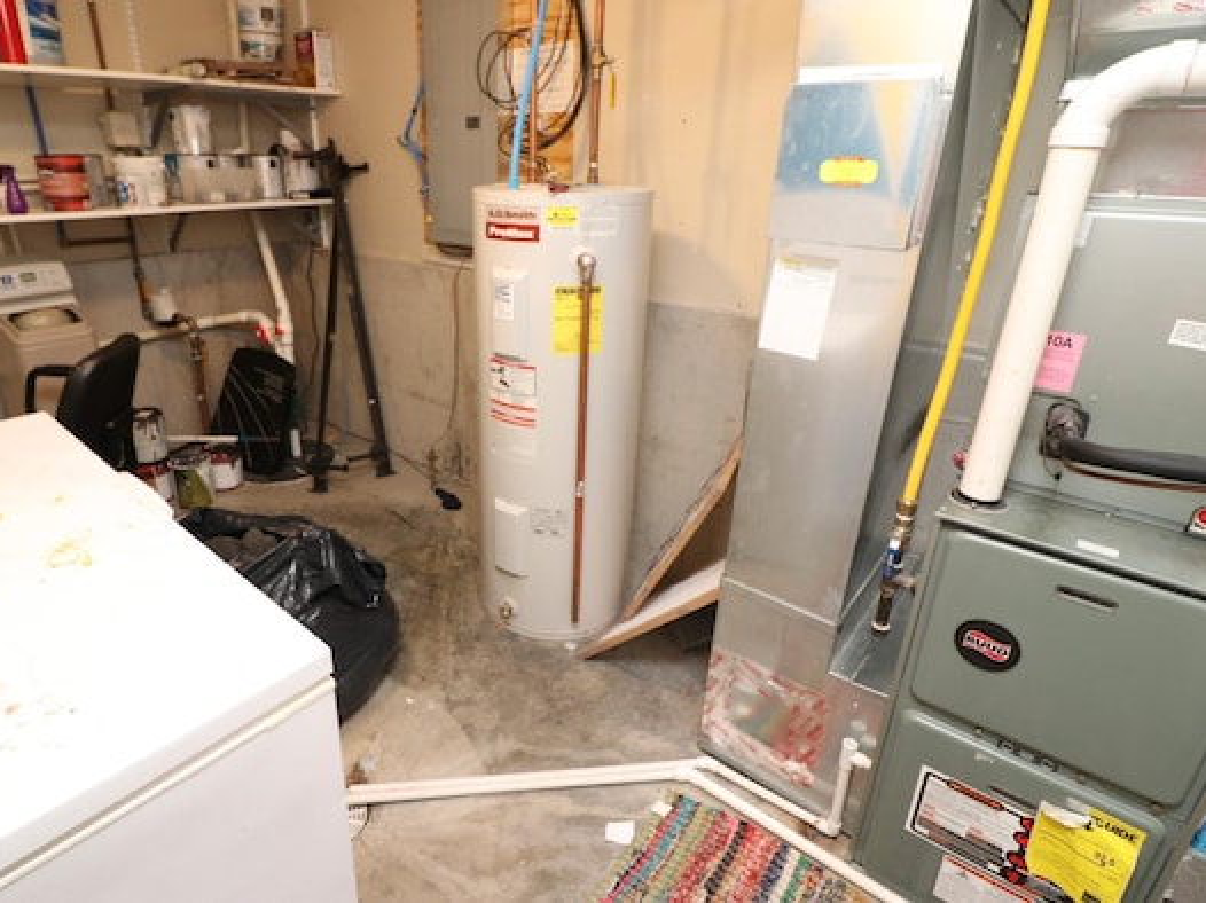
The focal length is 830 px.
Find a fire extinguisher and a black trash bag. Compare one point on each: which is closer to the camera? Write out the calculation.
Fire extinguisher: pixel (3, 10), depth ≈ 246.4 cm
Black trash bag: pixel (312, 590), depth ≈ 214.1 cm
Compare the depths: 214.1 < 246.4
Closer: black trash bag
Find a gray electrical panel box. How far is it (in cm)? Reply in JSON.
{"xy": [457, 85], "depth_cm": 272.0}
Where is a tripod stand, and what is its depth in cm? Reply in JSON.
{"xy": [356, 315], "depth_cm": 333.7}
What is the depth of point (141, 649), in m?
1.147
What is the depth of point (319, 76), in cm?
317.9
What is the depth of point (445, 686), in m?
2.246
